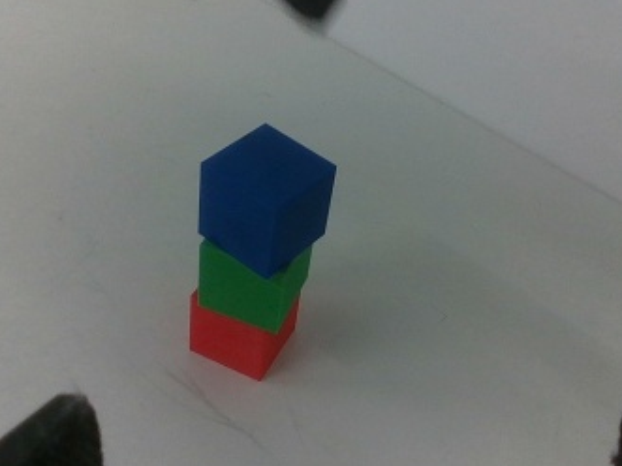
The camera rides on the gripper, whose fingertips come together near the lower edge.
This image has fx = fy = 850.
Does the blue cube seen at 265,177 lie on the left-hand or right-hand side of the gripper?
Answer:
Confirmed: left.
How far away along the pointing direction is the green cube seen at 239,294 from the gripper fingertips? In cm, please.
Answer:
Roughly 33.5cm ahead of the tips.
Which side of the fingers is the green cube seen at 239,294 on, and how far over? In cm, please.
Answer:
My estimate is 5.0cm left.
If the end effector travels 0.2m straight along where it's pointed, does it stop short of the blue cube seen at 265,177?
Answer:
yes
